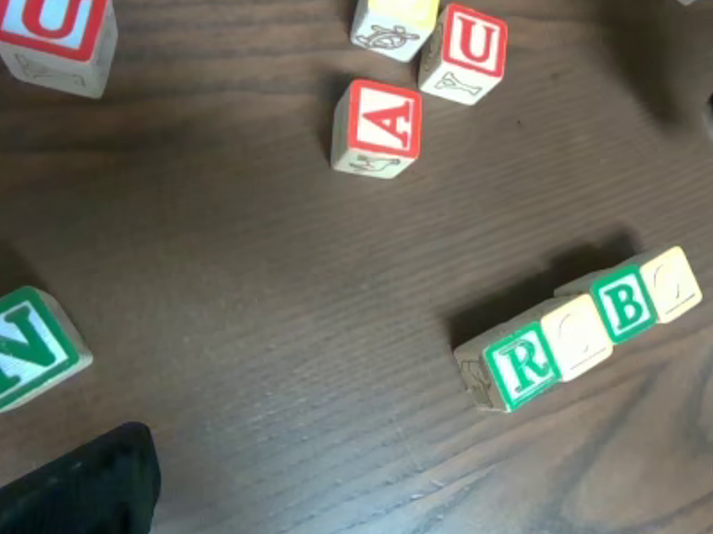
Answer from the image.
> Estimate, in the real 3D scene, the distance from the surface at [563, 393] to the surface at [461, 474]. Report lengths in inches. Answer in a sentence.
That's roughly 2.5 inches.
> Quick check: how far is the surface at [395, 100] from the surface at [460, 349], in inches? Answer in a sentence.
They're about 4.3 inches apart.
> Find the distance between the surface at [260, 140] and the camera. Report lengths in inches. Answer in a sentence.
It's 9.9 inches away.
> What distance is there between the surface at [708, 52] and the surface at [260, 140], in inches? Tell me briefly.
Looks like 11.1 inches.
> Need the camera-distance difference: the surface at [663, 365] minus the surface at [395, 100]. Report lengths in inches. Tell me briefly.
About 2.1 inches.
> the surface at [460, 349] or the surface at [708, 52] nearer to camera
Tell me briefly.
The surface at [460, 349], by the look of it.
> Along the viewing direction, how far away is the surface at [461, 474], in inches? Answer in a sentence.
I'd estimate 9.9 inches.
